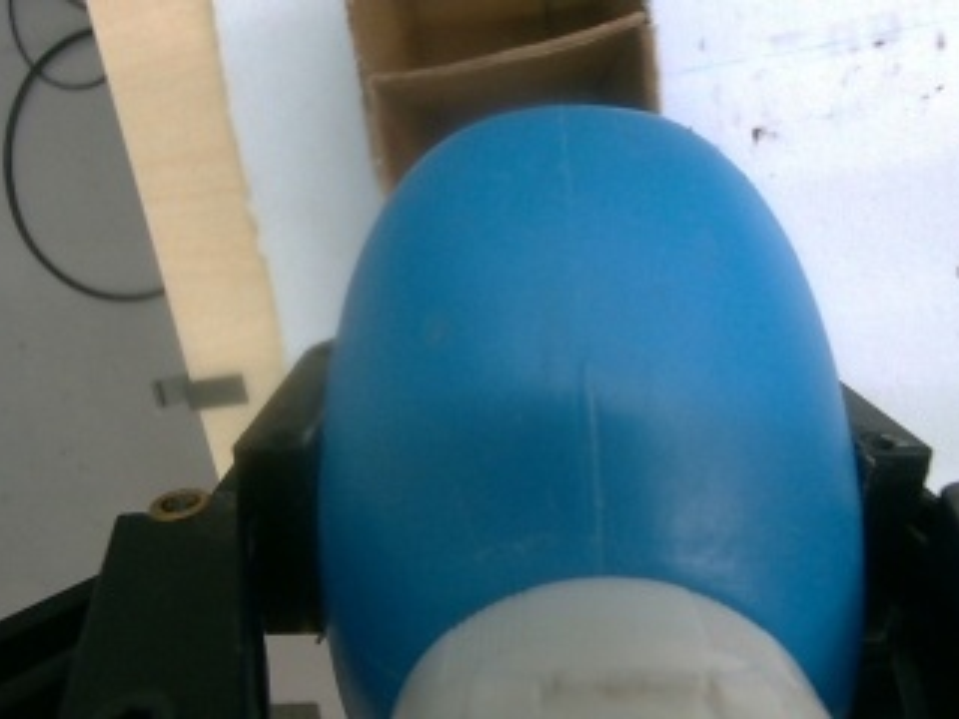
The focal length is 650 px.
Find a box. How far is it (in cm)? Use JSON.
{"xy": [460, 82], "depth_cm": 23.5}
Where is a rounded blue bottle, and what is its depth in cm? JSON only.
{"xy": [561, 396], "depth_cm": 6.7}
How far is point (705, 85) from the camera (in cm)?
36.4
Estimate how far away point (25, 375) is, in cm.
118.4
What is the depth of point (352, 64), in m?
0.388
